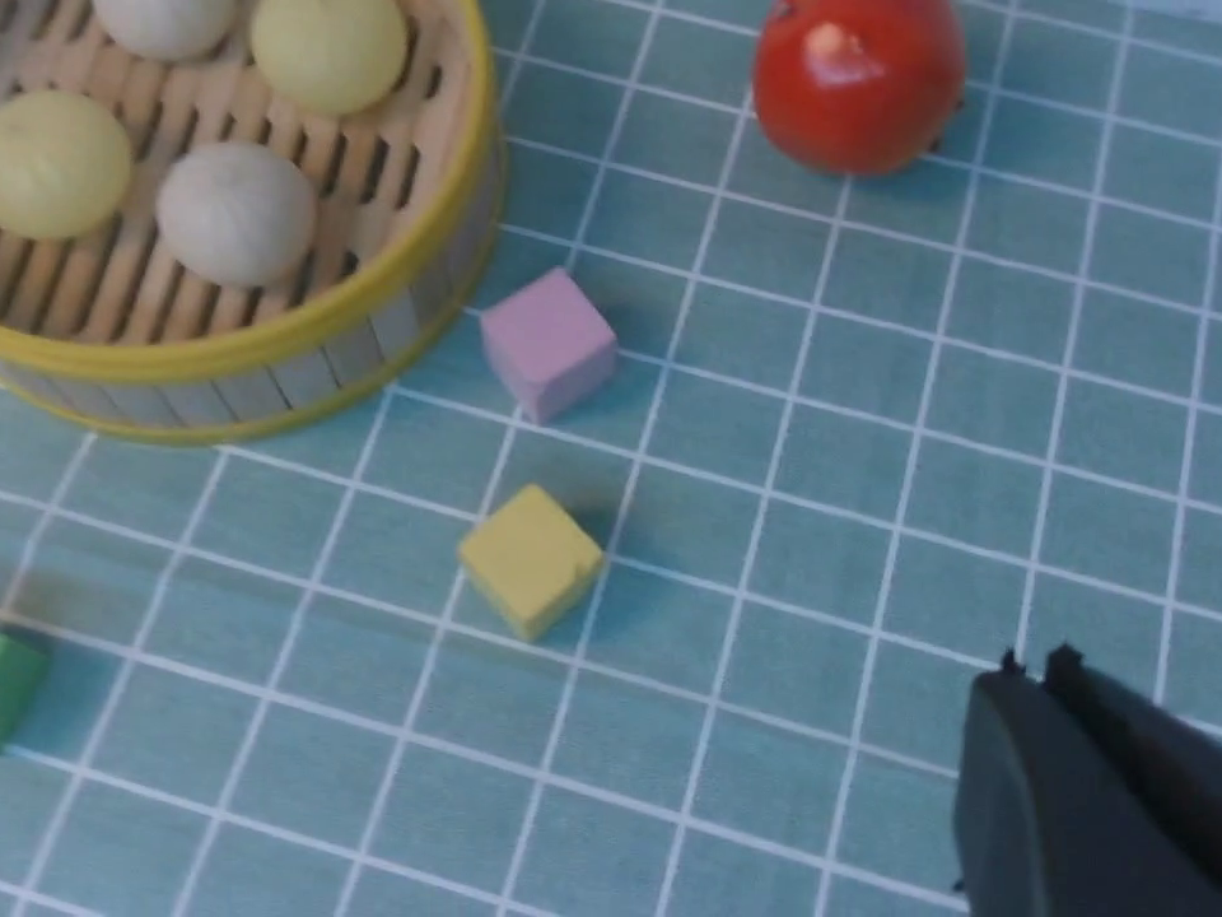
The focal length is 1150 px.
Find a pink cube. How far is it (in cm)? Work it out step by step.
Location: (549, 335)
Edges: (515, 293), (583, 396)
Size in pixels = √((583 - 515)² + (396 - 293)²) = 123 px
Actual size ≈ 4.5 cm
Depth = focal length · actual size / size in pixels = 1150 · 4.5 / 123 = 42.1 cm
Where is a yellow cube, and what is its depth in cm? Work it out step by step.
Location: (532, 558)
Edges: (489, 517), (572, 606)
Size in pixels = √((572 - 489)² + (606 - 517)²) = 122 px
Actual size ≈ 4.0 cm
Depth = focal length · actual size / size in pixels = 1150 · 4.0 / 122 = 37.7 cm
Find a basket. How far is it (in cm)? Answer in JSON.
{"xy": [169, 358], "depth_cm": 36.7}
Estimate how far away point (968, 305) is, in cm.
45.0
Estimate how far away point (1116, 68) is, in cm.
48.9
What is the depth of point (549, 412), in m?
0.42
